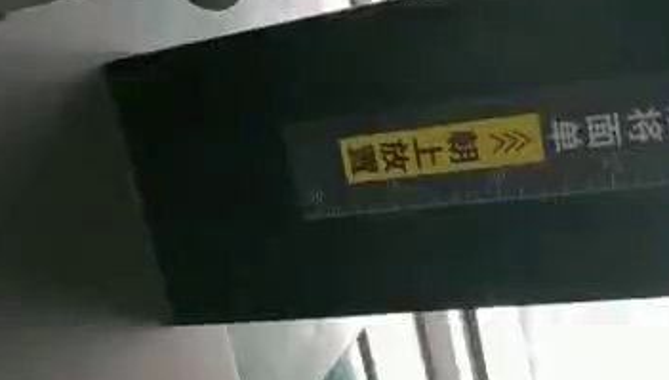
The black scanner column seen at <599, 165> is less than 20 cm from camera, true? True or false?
False
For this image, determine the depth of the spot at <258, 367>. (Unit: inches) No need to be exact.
I'd estimate 23 in.
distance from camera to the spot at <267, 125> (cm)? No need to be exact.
It's 41 cm away.
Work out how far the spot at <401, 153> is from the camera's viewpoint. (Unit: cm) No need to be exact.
That's 38 cm.
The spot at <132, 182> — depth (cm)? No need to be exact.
Roughly 45 cm from the viewpoint.
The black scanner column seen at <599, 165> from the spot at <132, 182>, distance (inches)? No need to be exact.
My estimate is 9 in.
